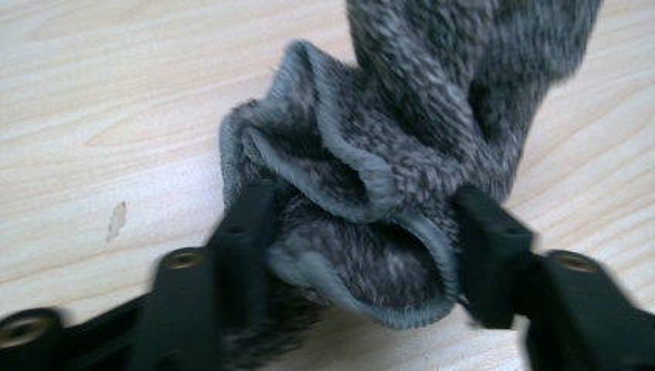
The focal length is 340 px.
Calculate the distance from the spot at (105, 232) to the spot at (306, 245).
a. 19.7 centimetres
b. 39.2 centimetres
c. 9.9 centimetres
c
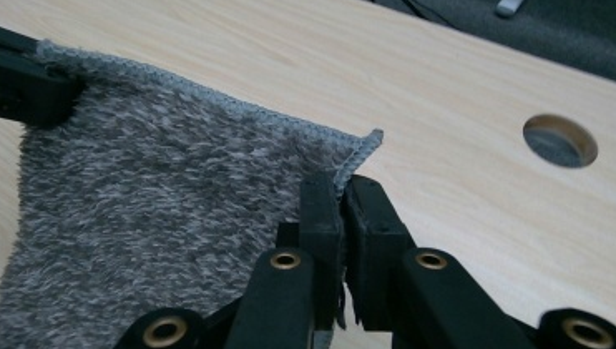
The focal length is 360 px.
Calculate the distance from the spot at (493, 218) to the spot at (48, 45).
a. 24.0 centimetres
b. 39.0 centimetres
a
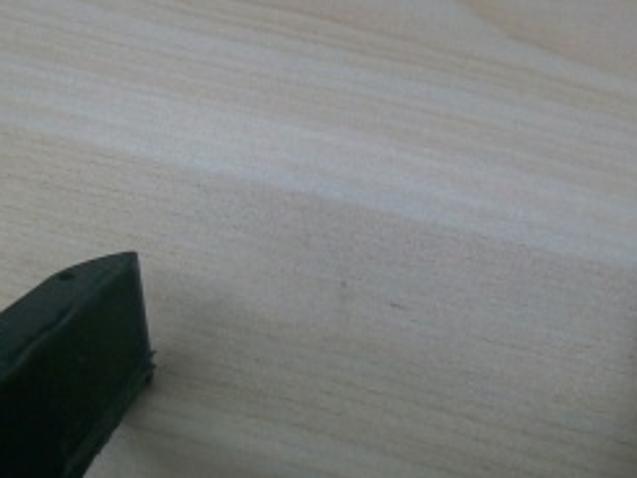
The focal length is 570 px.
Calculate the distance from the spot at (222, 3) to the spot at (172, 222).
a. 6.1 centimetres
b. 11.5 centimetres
a
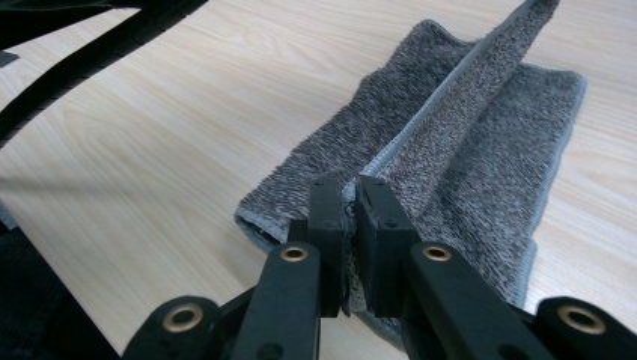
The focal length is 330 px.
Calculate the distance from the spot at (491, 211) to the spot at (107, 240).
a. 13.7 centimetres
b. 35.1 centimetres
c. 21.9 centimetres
c
